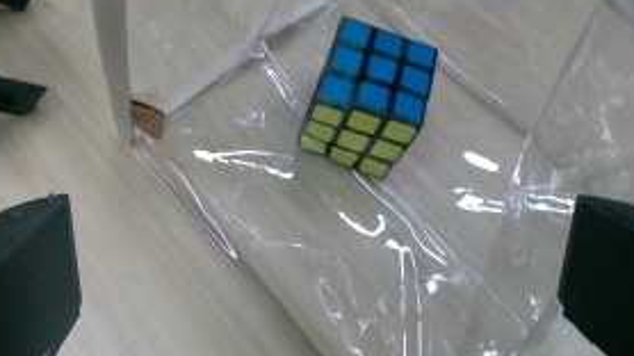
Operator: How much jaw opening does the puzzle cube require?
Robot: 2.1 inches.
